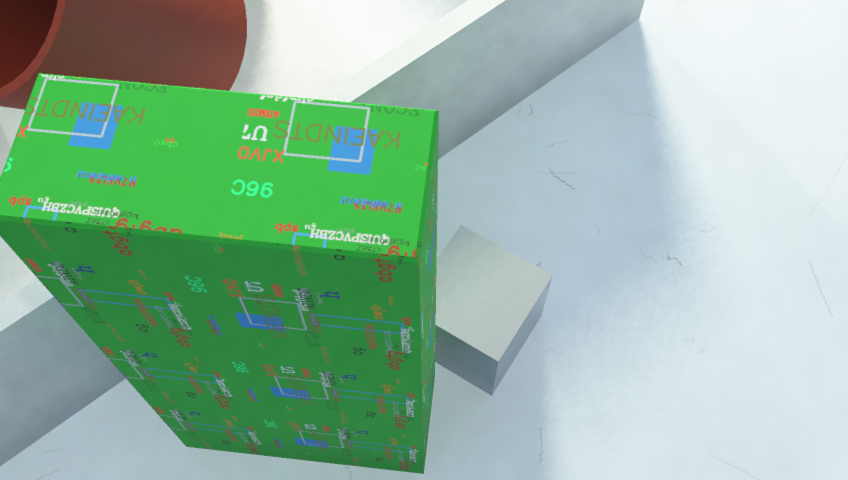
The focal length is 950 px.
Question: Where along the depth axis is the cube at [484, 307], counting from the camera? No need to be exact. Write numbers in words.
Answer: Three hundred twenty millimetres

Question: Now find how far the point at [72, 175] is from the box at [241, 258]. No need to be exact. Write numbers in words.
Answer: Thirty-seven millimetres

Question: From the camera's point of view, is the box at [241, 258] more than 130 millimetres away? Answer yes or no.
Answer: Yes

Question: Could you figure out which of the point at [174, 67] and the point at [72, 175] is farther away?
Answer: The point at [174, 67]

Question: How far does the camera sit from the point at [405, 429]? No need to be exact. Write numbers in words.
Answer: Two hundred eighty-two millimetres

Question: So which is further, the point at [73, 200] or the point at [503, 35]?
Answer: The point at [503, 35]

